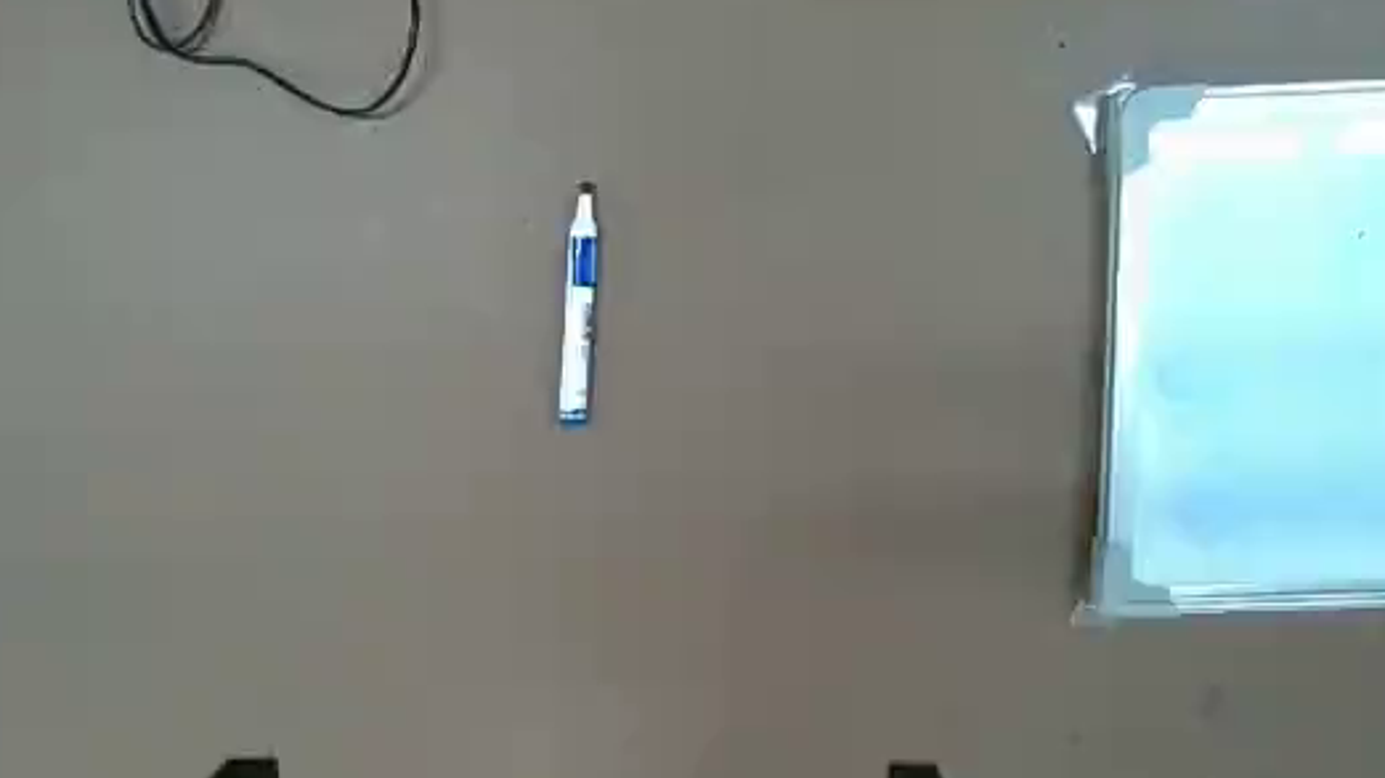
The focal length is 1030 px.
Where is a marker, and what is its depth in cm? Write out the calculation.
Pixel: (582, 232)
Edges: (573, 424), (586, 185)
Size in pixels = √((586 - 573)² + (424 - 185)²) = 239 px
Real size ≈ 13.5 cm
Depth = focal length · real size / size in pixels = 1030 · 13.5 / 239 = 58.2 cm
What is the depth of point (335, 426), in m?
0.609
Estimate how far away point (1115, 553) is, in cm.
59.1
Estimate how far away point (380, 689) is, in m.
0.636
